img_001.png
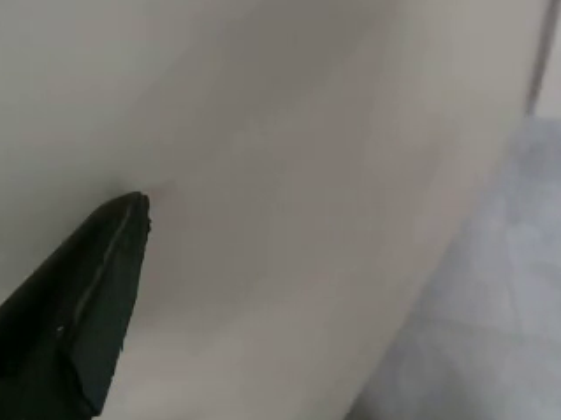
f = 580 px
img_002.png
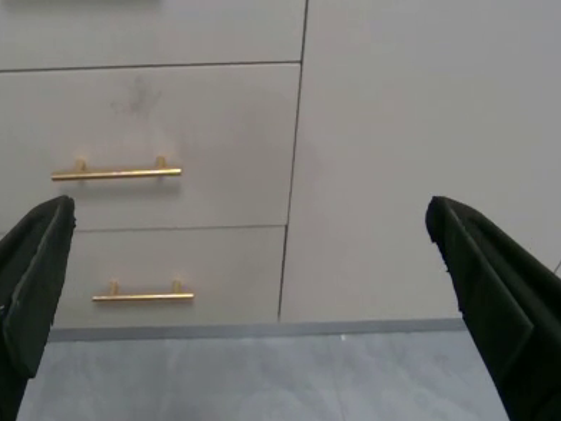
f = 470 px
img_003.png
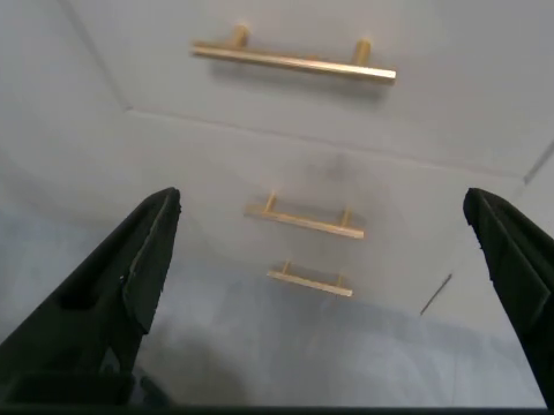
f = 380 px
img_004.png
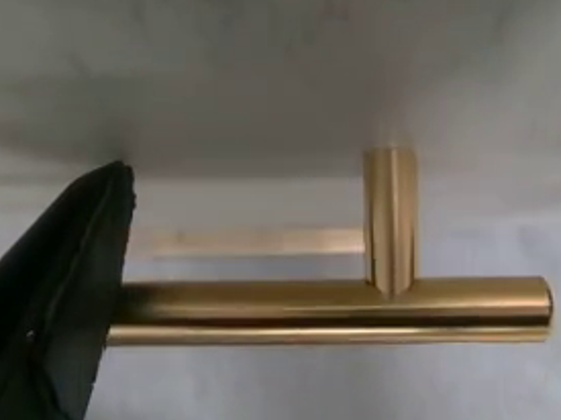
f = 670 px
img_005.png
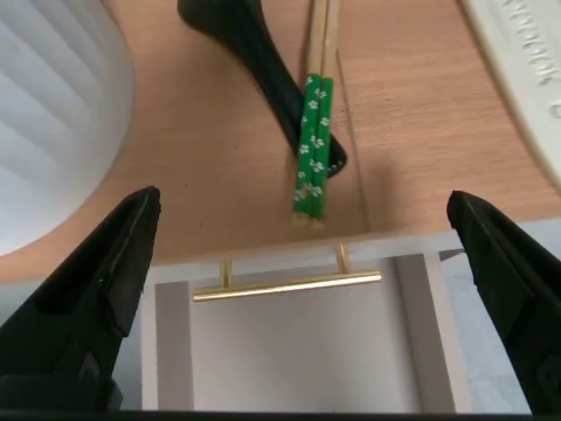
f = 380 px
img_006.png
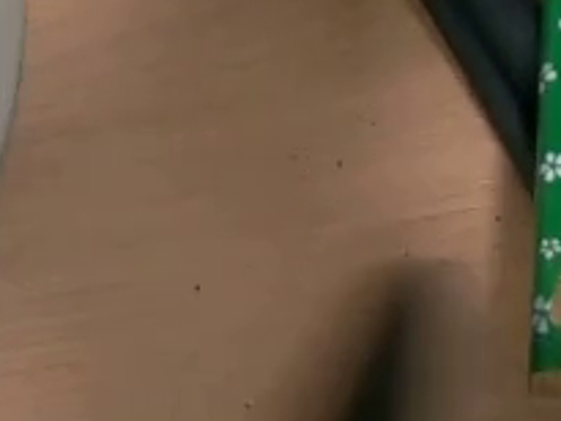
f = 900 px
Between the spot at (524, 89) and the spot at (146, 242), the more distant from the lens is the spot at (146, 242).
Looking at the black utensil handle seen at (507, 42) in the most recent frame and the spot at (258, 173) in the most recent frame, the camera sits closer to the black utensil handle seen at (507, 42) in the most recent frame.
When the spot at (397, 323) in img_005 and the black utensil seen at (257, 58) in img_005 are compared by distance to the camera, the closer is the black utensil seen at (257, 58) in img_005.
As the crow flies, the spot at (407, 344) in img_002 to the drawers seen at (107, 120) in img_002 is 65.9 cm.
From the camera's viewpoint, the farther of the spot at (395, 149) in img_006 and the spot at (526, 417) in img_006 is the spot at (395, 149) in img_006.
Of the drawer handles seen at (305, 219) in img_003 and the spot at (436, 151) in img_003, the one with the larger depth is the drawer handles seen at (305, 219) in img_003.
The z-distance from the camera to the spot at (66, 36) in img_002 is 44.3 cm.
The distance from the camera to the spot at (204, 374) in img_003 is 78.5 cm.
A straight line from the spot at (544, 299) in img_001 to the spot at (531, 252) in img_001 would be 5.9 cm long.
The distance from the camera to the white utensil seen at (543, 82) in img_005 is 20.8 cm.
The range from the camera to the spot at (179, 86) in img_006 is 18.7 cm.
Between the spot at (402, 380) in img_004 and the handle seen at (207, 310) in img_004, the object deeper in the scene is the spot at (402, 380) in img_004.
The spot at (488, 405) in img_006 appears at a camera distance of 15.3 cm.
